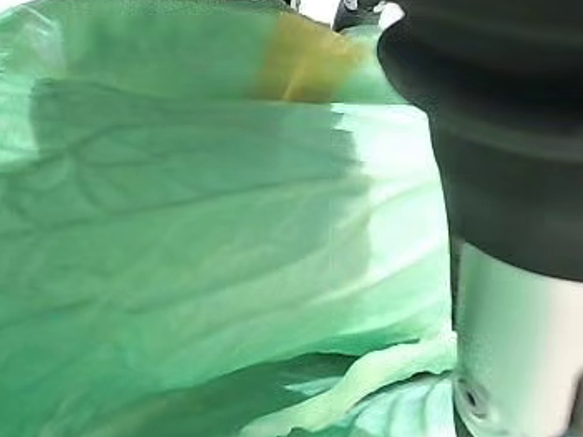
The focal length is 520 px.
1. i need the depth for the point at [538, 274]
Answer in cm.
7.3 cm
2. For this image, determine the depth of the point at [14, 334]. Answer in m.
0.100 m
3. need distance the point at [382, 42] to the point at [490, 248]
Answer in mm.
32 mm
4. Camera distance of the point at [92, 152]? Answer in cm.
10.5 cm
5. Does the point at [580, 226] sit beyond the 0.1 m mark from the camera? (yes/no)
No
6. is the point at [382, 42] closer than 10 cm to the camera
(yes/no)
Yes
